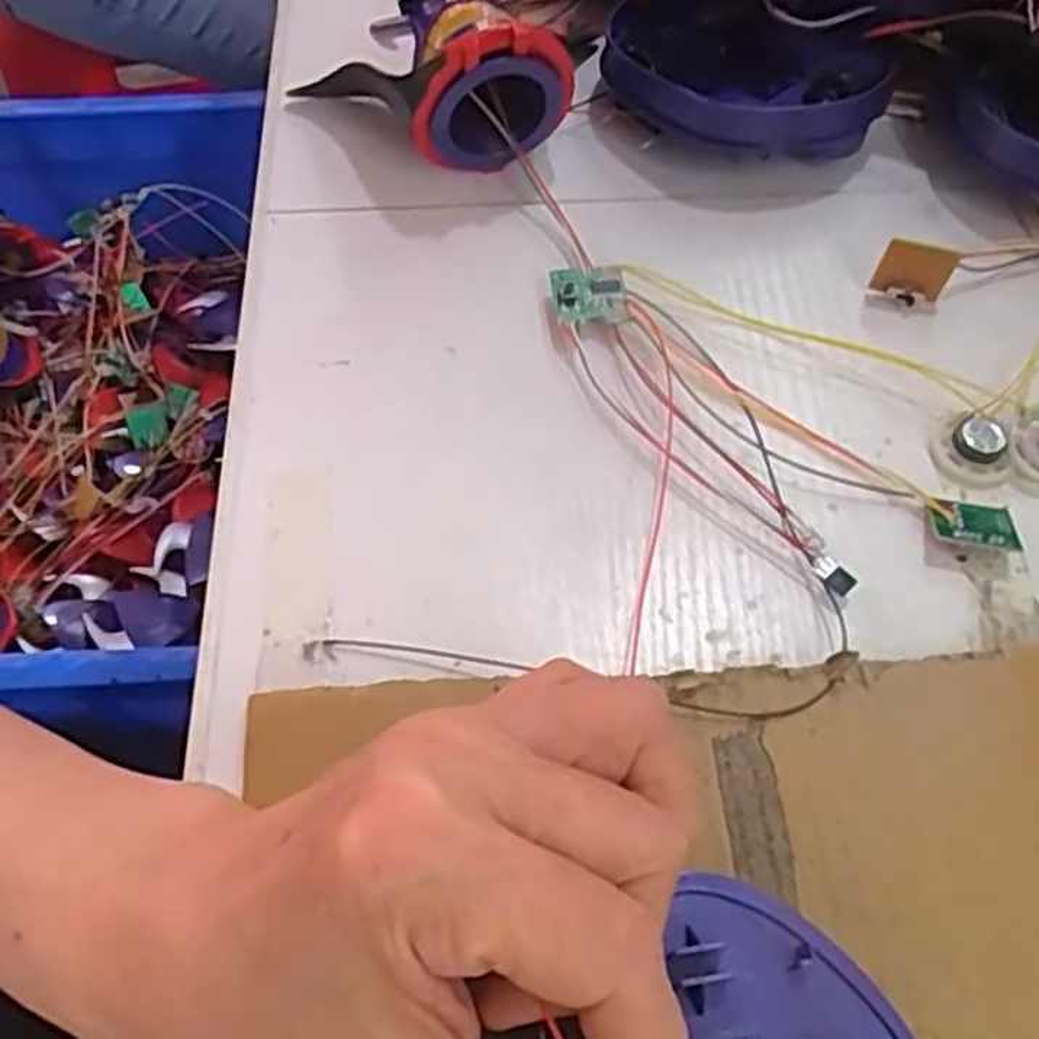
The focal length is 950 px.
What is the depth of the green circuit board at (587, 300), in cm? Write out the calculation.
Opposite edges: (550, 296), (625, 296)
True size: about 2.6 cm
Size in pixels = 625 - 550 = 75 px
Distance = focal length * true size / size in pixels = 950 * 2.6 / 75 = 32.9 cm
